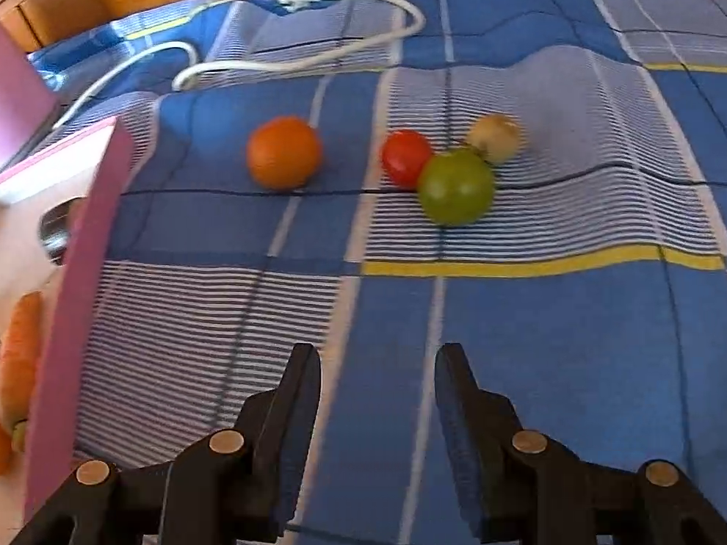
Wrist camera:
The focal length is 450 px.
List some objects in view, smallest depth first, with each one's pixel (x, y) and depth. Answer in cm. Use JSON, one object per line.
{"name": "green round fruit", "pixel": [456, 187], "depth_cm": 18.0}
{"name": "red tomato", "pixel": [404, 153], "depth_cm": 20.5}
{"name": "black shiny object", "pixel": [56, 228], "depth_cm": 20.7}
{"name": "orange fruit", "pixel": [283, 153], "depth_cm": 21.5}

